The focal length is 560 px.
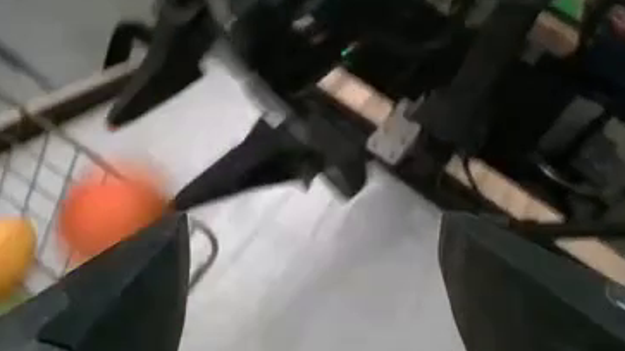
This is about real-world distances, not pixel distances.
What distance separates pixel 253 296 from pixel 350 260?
14.5 centimetres

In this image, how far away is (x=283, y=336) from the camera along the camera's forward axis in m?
0.55

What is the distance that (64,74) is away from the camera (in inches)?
77.77

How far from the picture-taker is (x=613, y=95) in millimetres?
2197

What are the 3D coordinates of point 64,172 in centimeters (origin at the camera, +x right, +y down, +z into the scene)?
(-26.1, -0.2, 56.6)

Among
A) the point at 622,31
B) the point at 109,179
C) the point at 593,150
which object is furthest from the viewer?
the point at 593,150

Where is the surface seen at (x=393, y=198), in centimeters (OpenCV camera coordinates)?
(11.0, 3.1, 79.0)

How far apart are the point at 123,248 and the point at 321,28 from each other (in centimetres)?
23.1

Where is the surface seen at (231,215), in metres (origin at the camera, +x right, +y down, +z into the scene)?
(-0.093, 0.045, 0.630)

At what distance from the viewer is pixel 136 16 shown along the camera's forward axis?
2463 mm

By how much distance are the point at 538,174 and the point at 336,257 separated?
233.8cm

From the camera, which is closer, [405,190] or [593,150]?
[405,190]

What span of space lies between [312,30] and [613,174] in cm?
334.2

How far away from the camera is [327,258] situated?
65.1 centimetres

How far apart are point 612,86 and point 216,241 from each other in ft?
6.67

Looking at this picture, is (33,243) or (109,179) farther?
(33,243)

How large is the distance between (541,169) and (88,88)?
249.3 cm

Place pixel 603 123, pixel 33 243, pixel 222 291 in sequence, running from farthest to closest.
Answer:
pixel 603 123, pixel 222 291, pixel 33 243

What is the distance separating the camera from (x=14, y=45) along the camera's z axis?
1962mm

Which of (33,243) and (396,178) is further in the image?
(396,178)

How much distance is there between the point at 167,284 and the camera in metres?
0.09

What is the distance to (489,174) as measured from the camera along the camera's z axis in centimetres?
95.3

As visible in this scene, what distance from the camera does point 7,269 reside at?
0.42 meters
